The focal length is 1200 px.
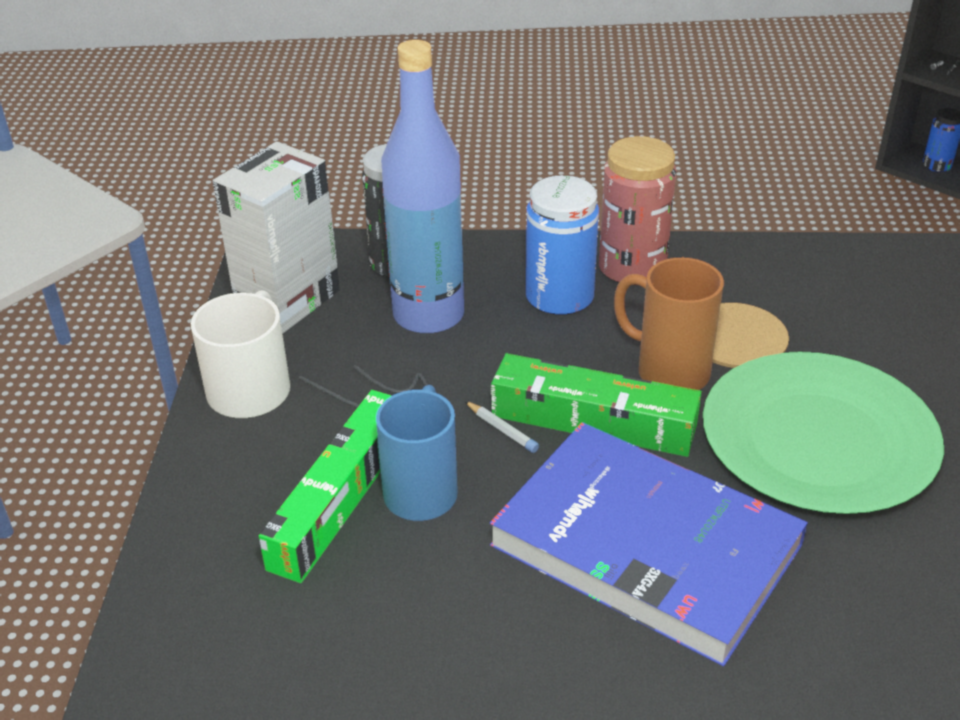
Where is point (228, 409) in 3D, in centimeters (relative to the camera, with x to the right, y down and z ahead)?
(-24.1, 4.7, 115.6)

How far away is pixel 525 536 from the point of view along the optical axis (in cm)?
100.1

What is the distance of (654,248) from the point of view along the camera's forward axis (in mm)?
1282

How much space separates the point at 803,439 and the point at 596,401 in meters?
0.198

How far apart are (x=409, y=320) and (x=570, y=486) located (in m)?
0.298

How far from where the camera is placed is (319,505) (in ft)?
3.309

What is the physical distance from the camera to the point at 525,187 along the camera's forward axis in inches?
116.57

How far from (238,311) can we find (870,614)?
0.640 meters

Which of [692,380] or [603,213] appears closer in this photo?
[692,380]

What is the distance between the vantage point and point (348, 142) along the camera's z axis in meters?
3.143

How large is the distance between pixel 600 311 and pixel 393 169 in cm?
28.2

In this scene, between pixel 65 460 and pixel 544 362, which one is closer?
pixel 544 362

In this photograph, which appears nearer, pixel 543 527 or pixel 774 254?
pixel 543 527

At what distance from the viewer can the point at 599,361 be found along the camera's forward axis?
3.993 ft

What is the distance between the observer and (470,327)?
126.2 cm

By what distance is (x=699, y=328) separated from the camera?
3.696 feet

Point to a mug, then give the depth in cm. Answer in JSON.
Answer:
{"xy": [418, 463], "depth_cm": 101.0}

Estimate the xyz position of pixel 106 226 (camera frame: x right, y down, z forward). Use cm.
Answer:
(-62.7, -22.4, 202.3)

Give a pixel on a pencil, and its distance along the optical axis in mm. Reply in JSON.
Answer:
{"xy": [504, 427], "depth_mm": 1131}
